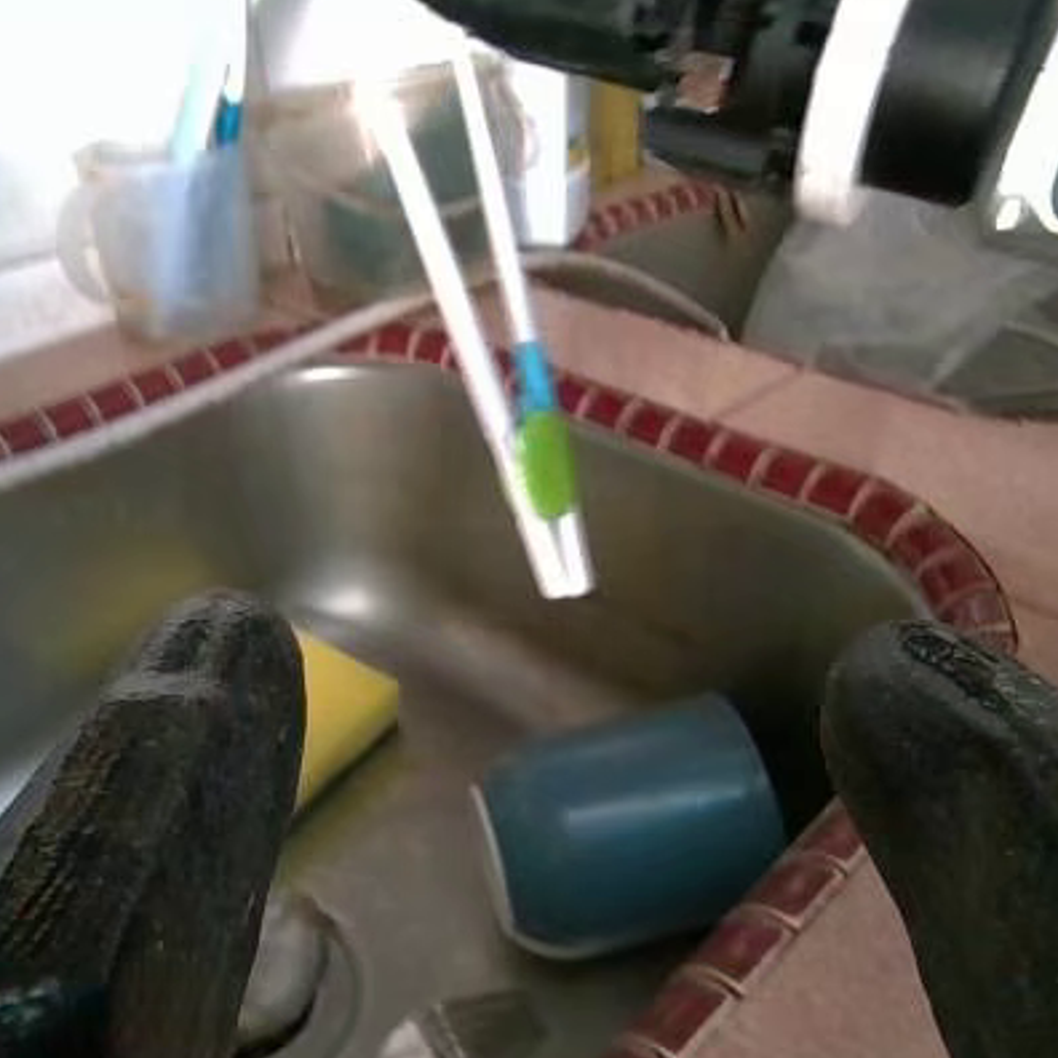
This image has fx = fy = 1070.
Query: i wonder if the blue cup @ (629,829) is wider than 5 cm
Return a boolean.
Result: true
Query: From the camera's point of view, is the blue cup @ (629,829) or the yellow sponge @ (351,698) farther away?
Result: yellow sponge
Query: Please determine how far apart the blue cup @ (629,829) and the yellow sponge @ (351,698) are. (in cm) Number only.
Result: 16.1
